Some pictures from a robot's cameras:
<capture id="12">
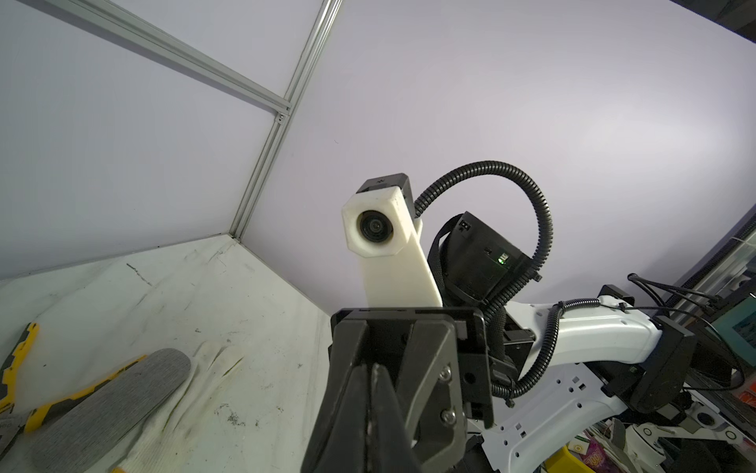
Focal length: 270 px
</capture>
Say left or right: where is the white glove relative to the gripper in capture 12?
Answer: left
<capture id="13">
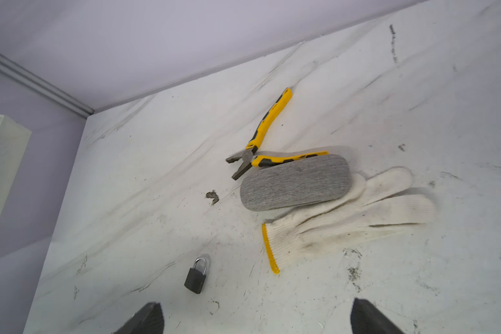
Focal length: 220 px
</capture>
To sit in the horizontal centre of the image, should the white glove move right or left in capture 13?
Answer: left
